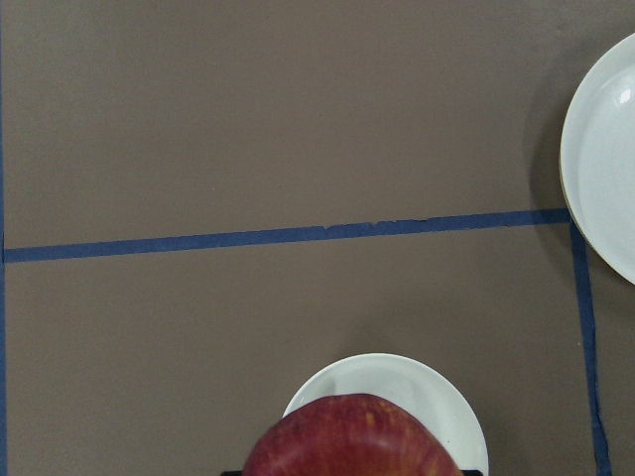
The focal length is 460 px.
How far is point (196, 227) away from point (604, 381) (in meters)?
0.296

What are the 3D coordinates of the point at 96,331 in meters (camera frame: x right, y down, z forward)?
(-0.159, 0.066, 0.332)

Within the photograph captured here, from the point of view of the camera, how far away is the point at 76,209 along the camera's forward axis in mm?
337

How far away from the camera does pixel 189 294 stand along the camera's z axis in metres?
0.328

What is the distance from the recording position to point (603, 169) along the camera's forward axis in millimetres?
305

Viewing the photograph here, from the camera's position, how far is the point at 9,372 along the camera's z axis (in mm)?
335

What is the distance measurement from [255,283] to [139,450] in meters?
0.145

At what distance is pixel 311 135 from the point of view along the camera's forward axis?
32.6 cm

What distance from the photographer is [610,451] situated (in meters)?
0.301

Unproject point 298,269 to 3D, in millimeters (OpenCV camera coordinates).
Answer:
(-14, 20, 323)

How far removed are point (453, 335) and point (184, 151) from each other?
22.9 cm

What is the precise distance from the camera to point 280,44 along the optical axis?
1.083 ft

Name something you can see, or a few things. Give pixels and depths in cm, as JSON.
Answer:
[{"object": "apple", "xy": [351, 436], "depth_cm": 19.1}]

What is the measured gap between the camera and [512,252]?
311 mm

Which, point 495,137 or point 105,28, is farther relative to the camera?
point 105,28

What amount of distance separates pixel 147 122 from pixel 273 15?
0.392ft

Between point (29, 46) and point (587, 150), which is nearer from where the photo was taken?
point (587, 150)
